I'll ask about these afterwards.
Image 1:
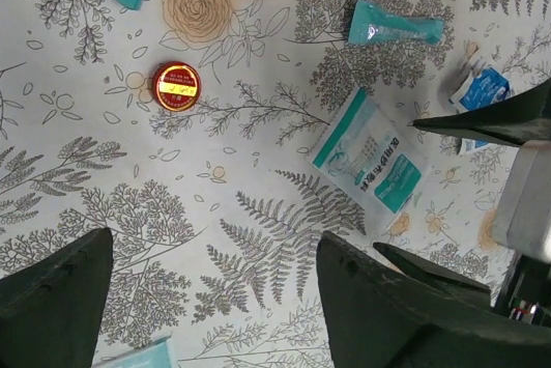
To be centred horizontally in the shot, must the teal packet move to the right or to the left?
Left

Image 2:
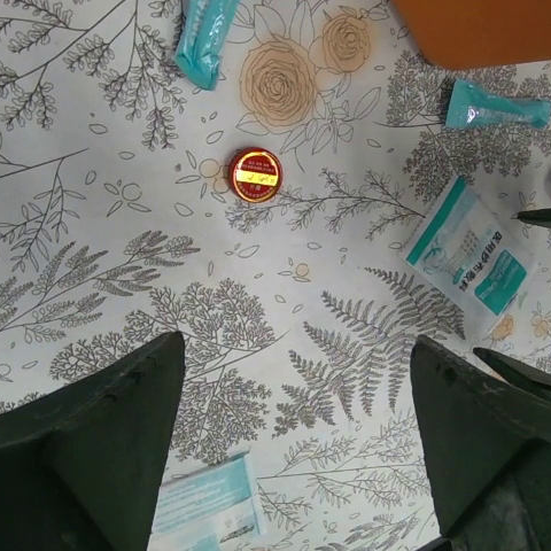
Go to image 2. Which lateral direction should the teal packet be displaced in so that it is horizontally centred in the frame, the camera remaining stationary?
Left

